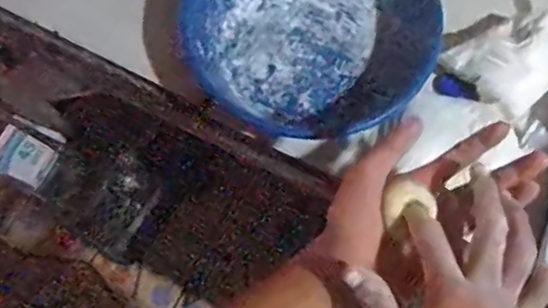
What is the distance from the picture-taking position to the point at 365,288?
0.412 m

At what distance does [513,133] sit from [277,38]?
0.273 meters

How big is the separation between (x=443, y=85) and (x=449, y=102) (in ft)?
0.064

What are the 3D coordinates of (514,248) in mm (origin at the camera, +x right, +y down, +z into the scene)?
(166, 65, 404)

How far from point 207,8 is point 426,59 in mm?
235

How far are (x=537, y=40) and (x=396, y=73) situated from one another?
0.481 feet

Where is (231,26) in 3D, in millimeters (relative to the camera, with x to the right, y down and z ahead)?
(-48, -146, 659)

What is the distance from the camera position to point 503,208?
16.50 inches

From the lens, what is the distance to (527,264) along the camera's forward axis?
401 millimetres

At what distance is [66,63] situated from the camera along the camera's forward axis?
25.20 inches

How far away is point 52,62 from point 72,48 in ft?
0.091

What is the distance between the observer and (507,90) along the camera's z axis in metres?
0.590

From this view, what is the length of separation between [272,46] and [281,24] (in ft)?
0.097

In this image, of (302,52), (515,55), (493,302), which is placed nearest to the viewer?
(493,302)

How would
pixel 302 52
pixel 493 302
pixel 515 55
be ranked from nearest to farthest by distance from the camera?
pixel 493 302 → pixel 515 55 → pixel 302 52

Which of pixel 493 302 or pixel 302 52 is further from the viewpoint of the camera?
pixel 302 52

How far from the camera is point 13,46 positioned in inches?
23.86

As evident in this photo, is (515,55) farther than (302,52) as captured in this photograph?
No

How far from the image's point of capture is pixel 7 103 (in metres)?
0.623

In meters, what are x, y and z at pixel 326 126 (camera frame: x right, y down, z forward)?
(0.055, -0.030, 0.618)

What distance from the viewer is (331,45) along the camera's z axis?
64.5 cm

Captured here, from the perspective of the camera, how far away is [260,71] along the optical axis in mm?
644
